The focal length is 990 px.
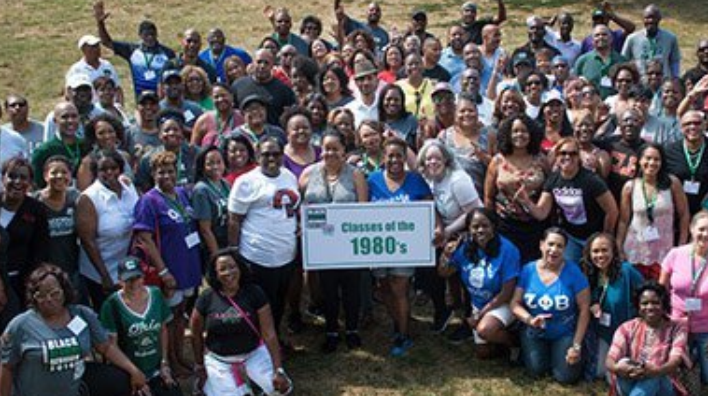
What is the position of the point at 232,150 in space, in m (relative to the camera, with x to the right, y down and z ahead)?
(-1.03, -0.41, 8.65)

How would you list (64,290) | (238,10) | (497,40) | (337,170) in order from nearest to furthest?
(64,290) < (337,170) < (497,40) < (238,10)

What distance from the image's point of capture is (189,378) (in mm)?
8411

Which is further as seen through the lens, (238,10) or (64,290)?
(238,10)

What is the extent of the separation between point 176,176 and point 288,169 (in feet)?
3.35

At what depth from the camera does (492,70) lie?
12145 millimetres

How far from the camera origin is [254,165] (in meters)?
8.80

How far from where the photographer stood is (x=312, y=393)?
8.16m

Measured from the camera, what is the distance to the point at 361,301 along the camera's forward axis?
8.96 metres

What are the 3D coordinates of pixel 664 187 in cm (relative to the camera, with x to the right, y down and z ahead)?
(260, -9, 812)

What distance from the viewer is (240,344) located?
7.84 m

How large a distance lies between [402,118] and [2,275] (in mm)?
3950

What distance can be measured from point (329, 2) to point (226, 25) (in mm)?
3366

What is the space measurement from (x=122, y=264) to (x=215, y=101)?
2.88 meters

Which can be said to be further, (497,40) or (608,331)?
(497,40)

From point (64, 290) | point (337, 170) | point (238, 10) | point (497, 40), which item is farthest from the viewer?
point (238, 10)

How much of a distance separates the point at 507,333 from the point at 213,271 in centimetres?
247

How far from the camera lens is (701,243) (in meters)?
7.57

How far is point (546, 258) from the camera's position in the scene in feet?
26.0

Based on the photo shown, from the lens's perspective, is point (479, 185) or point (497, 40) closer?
point (479, 185)

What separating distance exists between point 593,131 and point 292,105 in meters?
3.51

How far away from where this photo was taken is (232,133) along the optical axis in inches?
356

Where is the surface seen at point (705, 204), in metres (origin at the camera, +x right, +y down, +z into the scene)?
(3.00, 0.06, 8.24)
